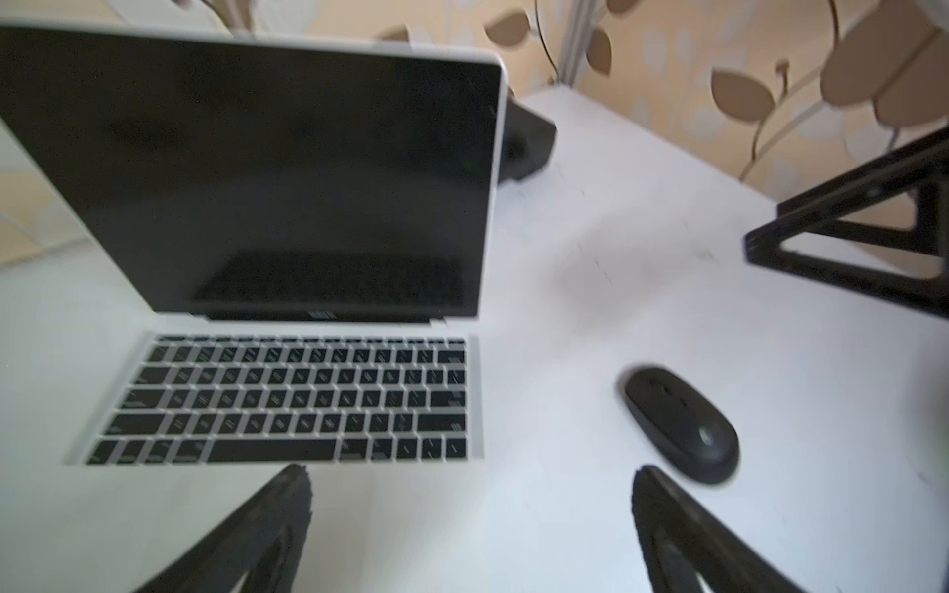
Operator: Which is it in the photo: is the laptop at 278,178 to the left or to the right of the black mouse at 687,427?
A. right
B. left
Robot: B
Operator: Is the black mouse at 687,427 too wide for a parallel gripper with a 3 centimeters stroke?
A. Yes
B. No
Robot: A
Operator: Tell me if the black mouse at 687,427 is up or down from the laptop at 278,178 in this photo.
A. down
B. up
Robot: A
